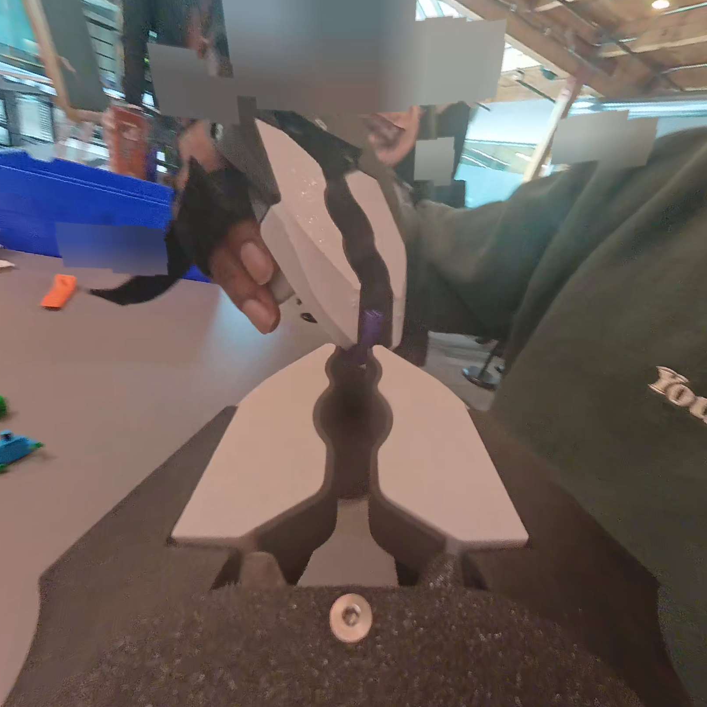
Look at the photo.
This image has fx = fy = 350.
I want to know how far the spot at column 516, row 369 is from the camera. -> Roughly 0.303 m
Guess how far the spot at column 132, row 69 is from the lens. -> Roughly 1.539 m
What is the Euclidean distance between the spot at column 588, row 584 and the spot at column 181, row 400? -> Roughly 0.317 m
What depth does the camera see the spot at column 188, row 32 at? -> Roughly 1.369 m
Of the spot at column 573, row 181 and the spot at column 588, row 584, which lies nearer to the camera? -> The spot at column 588, row 584
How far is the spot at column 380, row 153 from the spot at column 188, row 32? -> Roughly 1.178 m
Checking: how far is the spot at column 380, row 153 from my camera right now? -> Roughly 0.751 m
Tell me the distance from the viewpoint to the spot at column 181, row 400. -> Roughly 0.309 m
